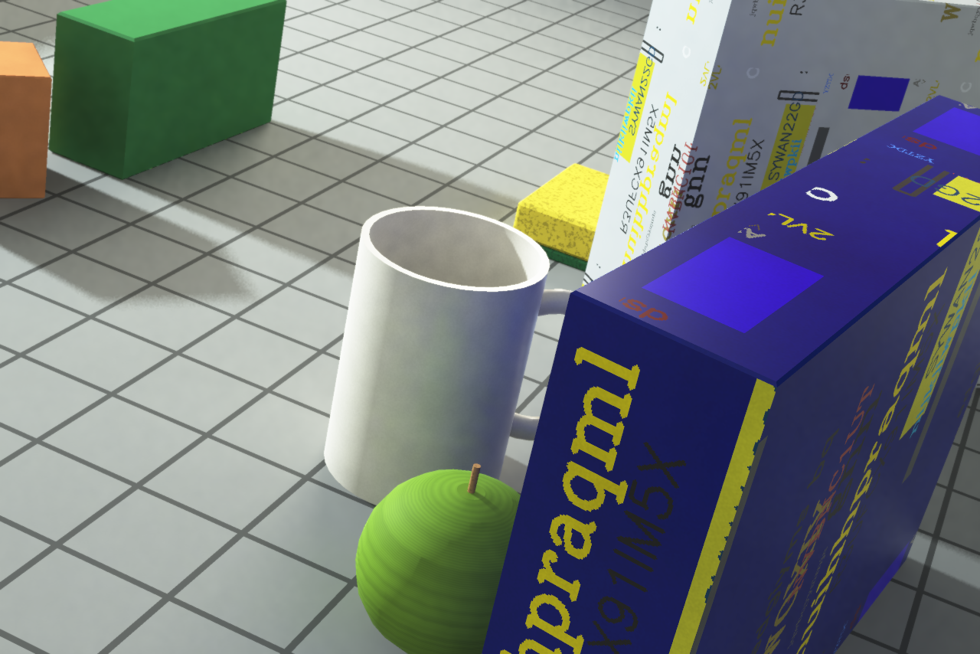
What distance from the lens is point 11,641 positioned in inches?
18.19

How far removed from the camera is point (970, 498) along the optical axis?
0.664m

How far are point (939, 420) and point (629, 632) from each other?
0.224 meters

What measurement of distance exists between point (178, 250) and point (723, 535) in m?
0.466

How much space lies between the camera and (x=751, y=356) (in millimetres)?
313

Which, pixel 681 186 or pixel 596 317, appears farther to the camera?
pixel 681 186

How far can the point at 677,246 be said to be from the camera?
360mm

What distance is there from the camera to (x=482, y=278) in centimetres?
59.3

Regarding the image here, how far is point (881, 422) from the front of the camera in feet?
1.394

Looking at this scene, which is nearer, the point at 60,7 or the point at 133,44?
the point at 133,44

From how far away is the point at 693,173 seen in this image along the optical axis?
0.625 metres

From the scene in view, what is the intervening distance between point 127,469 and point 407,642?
0.491 feet

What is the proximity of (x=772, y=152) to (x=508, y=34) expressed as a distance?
59.7 centimetres

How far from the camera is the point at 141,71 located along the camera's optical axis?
0.770 meters

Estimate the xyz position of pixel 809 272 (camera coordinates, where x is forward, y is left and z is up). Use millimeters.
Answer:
(362, -80, 14)

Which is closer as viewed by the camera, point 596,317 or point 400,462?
point 596,317

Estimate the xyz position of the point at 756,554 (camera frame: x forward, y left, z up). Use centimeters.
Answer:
(35.4, -6.5, -5.5)
